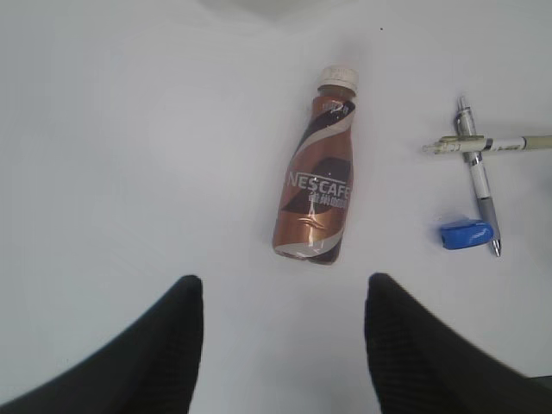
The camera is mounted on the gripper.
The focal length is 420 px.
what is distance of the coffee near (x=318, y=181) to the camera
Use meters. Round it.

Looks like 0.34 m.

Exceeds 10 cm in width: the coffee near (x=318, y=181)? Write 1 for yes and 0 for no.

0

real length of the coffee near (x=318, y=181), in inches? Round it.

I'd put the coffee near (x=318, y=181) at 6 in.

